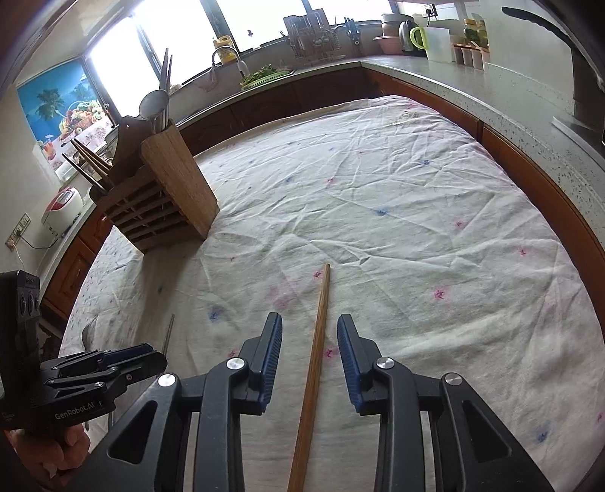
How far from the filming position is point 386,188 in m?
0.22

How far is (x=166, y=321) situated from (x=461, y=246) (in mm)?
274

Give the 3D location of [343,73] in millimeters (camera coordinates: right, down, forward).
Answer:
(172, -904, 853)

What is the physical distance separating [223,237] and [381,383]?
225 mm

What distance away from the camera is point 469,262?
142 millimetres

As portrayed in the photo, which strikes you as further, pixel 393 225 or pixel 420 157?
pixel 420 157

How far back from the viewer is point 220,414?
2.11 inches

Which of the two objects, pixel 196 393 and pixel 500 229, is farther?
pixel 500 229

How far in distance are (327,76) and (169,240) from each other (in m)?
1.09

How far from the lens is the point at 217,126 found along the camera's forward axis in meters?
1.08

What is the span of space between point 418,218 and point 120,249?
492mm

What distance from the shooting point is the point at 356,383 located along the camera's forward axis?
2.92 inches

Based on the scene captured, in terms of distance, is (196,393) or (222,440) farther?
(196,393)

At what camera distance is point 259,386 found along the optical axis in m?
0.07

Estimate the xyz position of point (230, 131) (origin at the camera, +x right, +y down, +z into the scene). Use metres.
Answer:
(-0.433, -0.717, 1.116)

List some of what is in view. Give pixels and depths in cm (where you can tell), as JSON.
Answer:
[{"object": "rice cooker", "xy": [62, 208]}, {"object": "stone counter", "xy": [491, 98]}, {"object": "wooden chopstick", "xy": [317, 356], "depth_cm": 14.0}]

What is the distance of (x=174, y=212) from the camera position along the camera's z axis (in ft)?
0.76

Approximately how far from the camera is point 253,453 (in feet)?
0.35
